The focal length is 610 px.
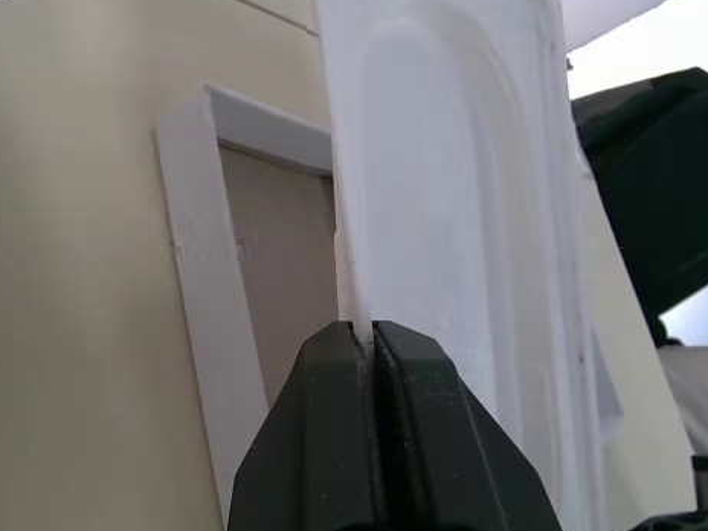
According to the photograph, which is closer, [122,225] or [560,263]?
[122,225]

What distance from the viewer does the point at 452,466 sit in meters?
0.063

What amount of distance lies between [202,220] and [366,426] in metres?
0.106

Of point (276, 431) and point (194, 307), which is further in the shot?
point (194, 307)

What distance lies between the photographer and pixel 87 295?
13.3cm

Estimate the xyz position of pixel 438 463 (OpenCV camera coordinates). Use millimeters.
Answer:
(9, 21, 64)

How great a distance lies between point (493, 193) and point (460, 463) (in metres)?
0.123

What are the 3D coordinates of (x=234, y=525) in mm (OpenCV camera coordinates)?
(-12, 27, 59)

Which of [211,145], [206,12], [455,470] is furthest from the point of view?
[206,12]

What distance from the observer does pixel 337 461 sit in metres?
0.062

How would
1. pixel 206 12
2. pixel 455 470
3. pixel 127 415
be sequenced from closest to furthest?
1. pixel 455 470
2. pixel 127 415
3. pixel 206 12

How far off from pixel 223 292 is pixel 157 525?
59 millimetres

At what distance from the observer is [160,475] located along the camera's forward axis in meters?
0.132

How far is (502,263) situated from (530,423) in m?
0.046

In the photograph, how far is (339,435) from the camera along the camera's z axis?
0.213 feet

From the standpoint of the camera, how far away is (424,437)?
0.217 feet

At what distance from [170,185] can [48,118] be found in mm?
35

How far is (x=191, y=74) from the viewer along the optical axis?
0.616 ft

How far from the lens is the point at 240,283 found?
6.17 inches

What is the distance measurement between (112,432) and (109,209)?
5.5 centimetres

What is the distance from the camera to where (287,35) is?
24.3 centimetres

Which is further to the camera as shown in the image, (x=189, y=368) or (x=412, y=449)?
(x=189, y=368)

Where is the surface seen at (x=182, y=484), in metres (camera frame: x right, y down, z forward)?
(-0.040, 0.051, 0.135)
